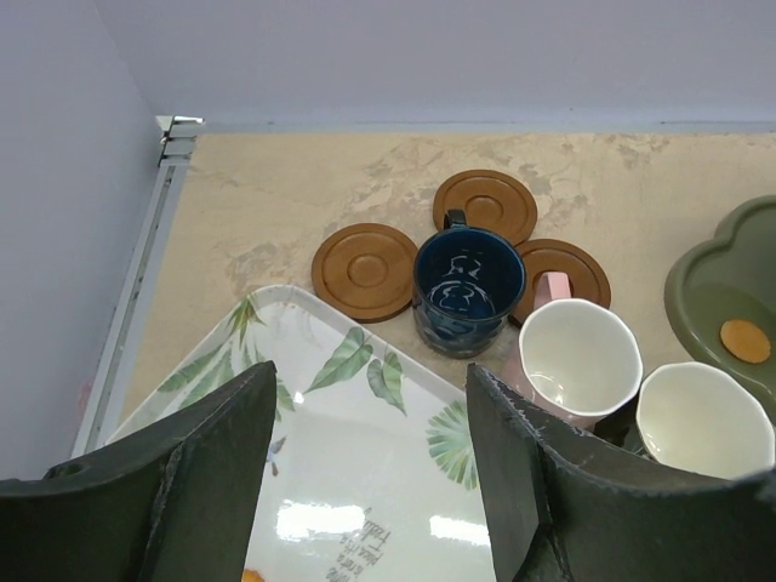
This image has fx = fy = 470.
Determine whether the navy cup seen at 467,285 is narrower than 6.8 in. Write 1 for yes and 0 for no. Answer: 1
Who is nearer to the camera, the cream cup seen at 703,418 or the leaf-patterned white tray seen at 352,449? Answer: cream cup
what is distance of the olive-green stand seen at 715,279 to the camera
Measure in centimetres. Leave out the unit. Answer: 46.0
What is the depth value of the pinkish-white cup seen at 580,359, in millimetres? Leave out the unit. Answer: 348
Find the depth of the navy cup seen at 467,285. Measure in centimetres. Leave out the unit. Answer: 42.9
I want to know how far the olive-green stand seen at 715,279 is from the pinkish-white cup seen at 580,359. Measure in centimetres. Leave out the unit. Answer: 22.0
